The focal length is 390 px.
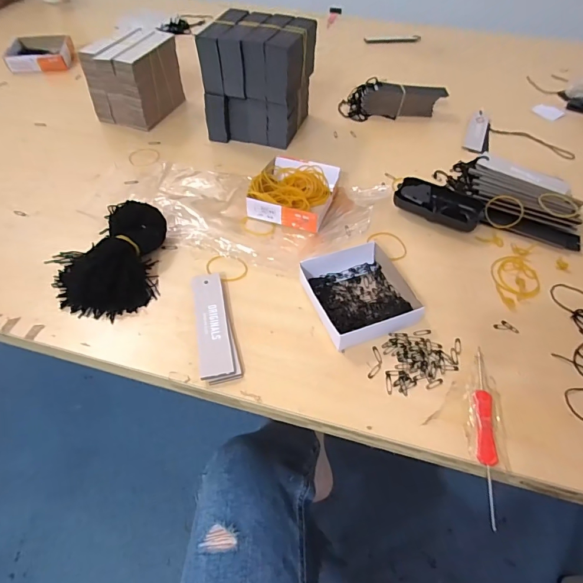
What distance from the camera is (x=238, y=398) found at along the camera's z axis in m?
0.36

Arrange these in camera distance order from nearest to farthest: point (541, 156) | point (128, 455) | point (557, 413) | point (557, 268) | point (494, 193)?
point (557, 413) < point (557, 268) < point (494, 193) < point (541, 156) < point (128, 455)

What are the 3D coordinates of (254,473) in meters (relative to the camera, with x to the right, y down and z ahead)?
(-0.041, 0.203, 0.432)

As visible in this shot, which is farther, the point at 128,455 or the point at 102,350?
the point at 128,455

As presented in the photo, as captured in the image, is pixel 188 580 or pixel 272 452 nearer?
pixel 188 580

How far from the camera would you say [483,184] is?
528 millimetres

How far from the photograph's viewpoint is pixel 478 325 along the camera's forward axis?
0.41m

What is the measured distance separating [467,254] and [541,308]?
0.337 ft

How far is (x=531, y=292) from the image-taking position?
0.44 meters

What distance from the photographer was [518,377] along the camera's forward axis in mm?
372

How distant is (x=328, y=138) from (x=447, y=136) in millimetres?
202

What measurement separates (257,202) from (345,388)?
0.851 feet

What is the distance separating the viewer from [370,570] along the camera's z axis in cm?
85.1

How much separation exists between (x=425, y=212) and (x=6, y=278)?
506mm

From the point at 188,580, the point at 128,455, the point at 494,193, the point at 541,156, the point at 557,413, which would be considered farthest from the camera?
the point at 128,455

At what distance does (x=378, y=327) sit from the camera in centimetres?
40.0

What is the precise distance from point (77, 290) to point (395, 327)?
13.50 inches

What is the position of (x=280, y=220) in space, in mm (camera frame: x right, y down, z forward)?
(-14, -90, 495)

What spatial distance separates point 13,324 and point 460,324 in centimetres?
46.7

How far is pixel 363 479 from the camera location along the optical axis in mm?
942

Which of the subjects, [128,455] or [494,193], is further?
[128,455]

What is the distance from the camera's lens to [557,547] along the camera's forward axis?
2.880 feet

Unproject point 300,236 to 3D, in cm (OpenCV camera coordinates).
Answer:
(1.1, -7.0, 49.0)
